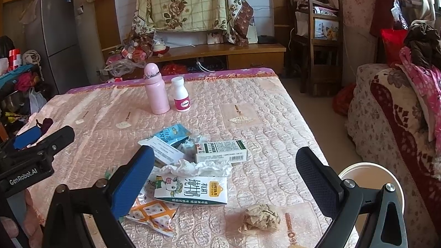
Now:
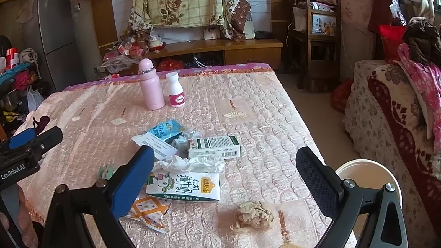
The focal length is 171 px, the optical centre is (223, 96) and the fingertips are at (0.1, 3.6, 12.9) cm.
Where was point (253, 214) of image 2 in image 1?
[261, 216]
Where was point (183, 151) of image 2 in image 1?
[190, 156]
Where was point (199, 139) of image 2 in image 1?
[206, 143]
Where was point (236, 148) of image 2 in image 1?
[242, 152]
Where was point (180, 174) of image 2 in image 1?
[189, 178]
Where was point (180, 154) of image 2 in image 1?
[188, 158]
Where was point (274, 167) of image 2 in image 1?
[280, 171]
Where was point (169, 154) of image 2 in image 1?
[176, 158]
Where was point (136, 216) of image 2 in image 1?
[144, 220]
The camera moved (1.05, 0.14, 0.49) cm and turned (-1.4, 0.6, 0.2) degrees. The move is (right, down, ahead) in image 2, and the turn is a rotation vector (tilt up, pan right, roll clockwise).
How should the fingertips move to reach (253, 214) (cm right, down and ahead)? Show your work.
In image 1: (261, 216)
Lens distortion: too large to triangulate
Depth by eye ≈ 19.7 cm
Right of the camera ≈ 4.3 cm
Down from the camera ≈ 16.6 cm
From the fingertips = (right, down, depth) - fingertips = (4.3, 16.6, 19.7) - (0.1, 3.6, 12.9) = (4.2, 13.0, 6.8) cm
Would the fingertips close on that exact spot? no
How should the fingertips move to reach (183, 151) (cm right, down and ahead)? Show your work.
In image 1: (190, 156)
Lens distortion: small
Without the rotation = (190, 156) rotated by (1.4, -0.6, -0.2) degrees = (189, 152)
Shift in x = 189 - 183 = 6 px, too small to triangulate
Depth by eye ≈ 34.0 cm
Right of the camera ≈ -8.4 cm
Down from the camera ≈ 11.6 cm
From the fingertips = (right, down, depth) - fingertips = (-8.4, 11.6, 34.0) - (0.1, 3.6, 12.9) = (-8.5, 8.0, 21.1) cm
Would the fingertips close on that exact spot? no
